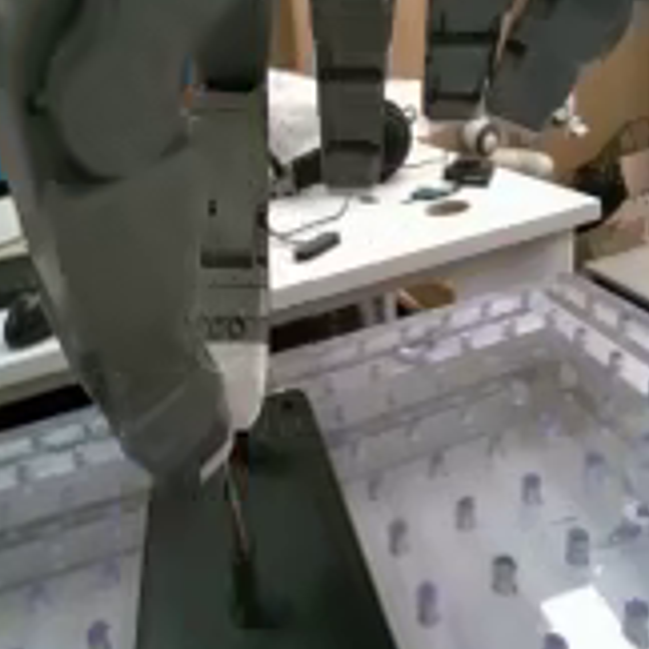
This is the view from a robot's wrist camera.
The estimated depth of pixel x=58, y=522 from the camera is 22.0 centimetres.
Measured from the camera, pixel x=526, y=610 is 15.5 centimetres away.
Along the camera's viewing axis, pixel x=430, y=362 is 27.4 centimetres out.
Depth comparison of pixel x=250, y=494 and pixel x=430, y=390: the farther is pixel x=430, y=390.
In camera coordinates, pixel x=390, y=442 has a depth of 22.7 centimetres.
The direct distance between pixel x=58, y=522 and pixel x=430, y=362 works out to 17.5 centimetres.
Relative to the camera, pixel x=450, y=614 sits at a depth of 15.8 centimetres.
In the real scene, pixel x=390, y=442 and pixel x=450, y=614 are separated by 7.4 centimetres, point to point.
